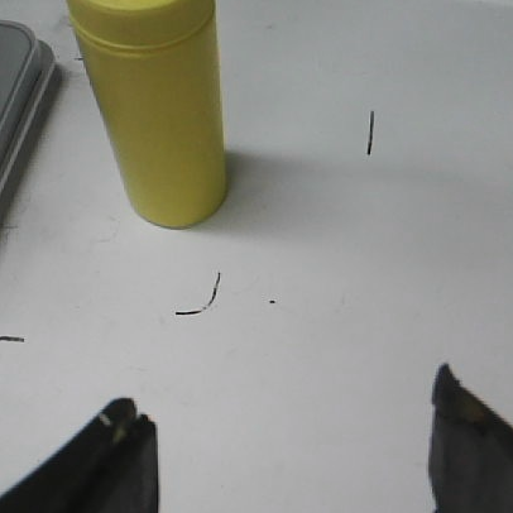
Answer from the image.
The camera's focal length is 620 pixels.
Q: In image space from the wrist cam, does the gripper go up or down toward the yellow squeeze bottle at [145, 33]?
A: Up
Q: how far in front of the tool tip is the yellow squeeze bottle, along the approach
Roughly is fine.
A: 17 cm
Q: Does the yellow squeeze bottle lie left or right of the jaws?
A: Left
